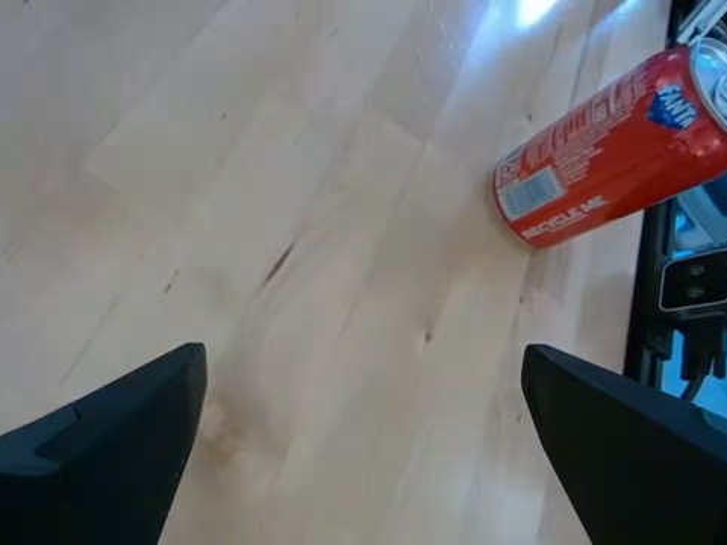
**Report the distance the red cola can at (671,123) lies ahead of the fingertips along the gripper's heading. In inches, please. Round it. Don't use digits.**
Five inches

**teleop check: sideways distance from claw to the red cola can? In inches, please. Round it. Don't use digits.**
Right by six inches

